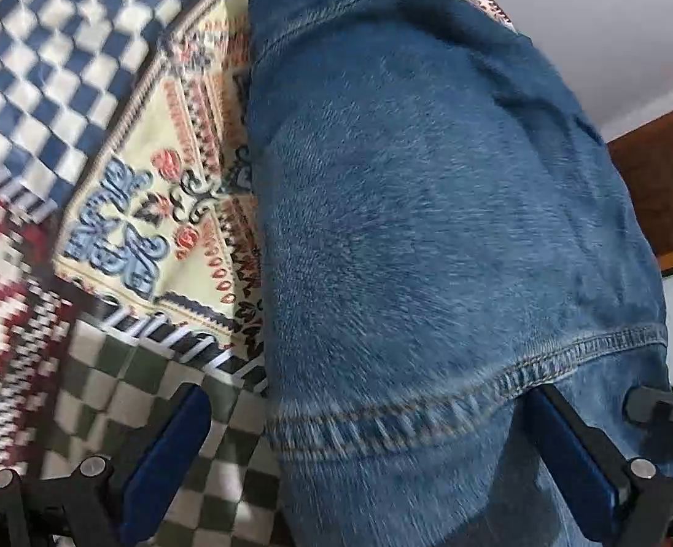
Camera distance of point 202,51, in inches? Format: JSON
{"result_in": 6.0}
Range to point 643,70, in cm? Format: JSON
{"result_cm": 122.8}
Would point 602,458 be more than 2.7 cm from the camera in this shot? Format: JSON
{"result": true}
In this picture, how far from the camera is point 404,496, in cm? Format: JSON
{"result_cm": 8.0}
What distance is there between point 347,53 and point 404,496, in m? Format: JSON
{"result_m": 0.139}
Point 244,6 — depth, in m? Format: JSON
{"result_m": 0.158}
